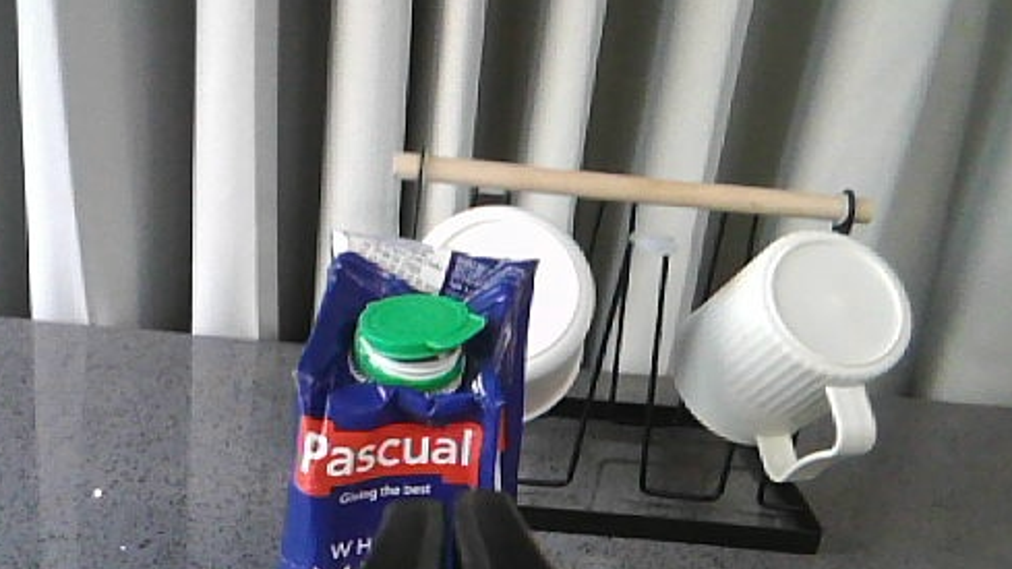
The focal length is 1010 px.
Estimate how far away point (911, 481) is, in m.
0.607
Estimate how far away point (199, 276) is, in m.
0.691
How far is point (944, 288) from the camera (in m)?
0.723
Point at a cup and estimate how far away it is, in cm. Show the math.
Location: (783, 346)
Opposite edges: (721, 433), (896, 278)
Apparent size = sqrt((896 - 721)^2 + (433 - 278)^2) = 234 px
Actual size ≈ 11.2 cm
Depth = focal length * actual size / apparent size = 1010 * 11.2 / 234 = 48.3 cm
